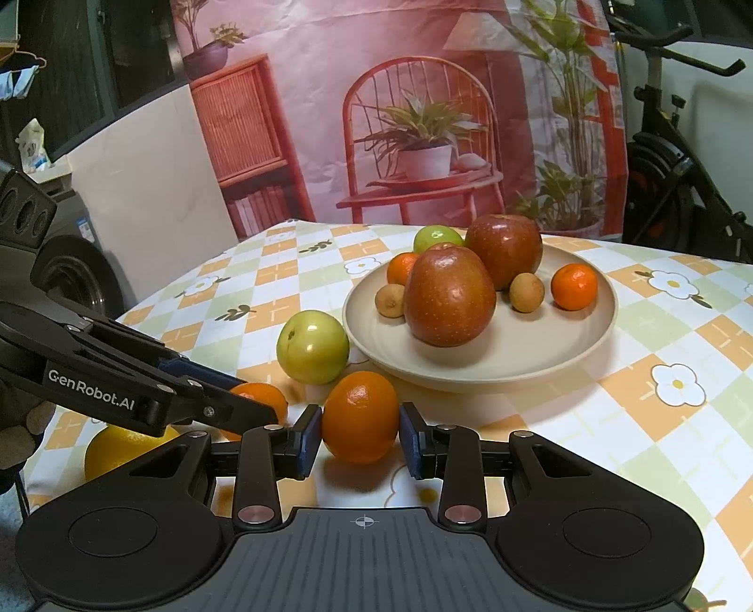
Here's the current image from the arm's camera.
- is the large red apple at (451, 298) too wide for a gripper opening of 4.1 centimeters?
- yes
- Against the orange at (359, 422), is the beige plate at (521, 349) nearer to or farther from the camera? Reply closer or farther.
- farther
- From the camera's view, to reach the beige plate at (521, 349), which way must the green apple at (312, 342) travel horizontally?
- right
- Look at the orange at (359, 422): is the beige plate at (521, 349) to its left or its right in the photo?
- right
